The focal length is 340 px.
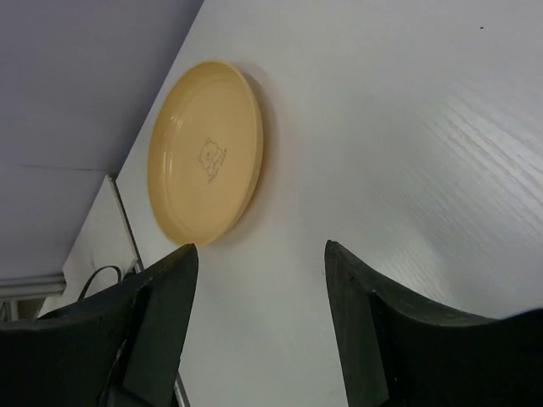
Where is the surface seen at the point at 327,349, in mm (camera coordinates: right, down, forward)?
(41, 107, 248)

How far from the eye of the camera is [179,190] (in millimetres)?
403

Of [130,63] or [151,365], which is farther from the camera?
[130,63]

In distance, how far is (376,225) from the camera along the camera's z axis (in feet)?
0.758

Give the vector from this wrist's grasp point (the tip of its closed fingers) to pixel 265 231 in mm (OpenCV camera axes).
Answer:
(-2, 4, 156)

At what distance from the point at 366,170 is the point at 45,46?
1.305 ft

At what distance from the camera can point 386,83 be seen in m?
0.233

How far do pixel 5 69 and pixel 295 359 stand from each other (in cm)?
45.1

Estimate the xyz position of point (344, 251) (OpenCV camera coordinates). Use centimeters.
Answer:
(2.7, 1.7, 12.8)

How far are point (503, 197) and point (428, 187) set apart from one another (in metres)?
0.041

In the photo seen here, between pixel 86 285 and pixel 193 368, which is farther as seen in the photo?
pixel 86 285

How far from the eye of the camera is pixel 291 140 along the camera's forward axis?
0.290 m

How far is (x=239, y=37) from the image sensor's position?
35.1cm

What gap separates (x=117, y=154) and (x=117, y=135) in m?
0.040

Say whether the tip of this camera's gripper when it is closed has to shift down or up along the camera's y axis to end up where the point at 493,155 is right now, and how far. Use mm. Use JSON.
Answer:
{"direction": "up", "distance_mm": 47}

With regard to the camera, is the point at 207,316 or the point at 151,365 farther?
the point at 207,316

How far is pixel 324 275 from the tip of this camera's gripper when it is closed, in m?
0.122

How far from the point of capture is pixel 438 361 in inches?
2.06

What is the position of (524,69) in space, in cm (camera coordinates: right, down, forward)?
(13.5, -7.4, 17.8)

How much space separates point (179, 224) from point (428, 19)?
12.06 inches

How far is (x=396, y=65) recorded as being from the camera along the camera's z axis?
8.98 inches

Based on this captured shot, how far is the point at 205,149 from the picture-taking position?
1.224ft

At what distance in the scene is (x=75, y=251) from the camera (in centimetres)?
64.9

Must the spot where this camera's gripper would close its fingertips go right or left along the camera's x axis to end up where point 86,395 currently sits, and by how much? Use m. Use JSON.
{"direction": "left", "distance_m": 0.031}

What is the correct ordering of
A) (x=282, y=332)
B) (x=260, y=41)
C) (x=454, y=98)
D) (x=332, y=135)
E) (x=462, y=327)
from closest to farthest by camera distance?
1. (x=462, y=327)
2. (x=454, y=98)
3. (x=332, y=135)
4. (x=282, y=332)
5. (x=260, y=41)

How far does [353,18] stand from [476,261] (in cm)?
19.5

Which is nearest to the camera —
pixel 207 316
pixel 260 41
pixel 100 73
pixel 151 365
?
pixel 151 365
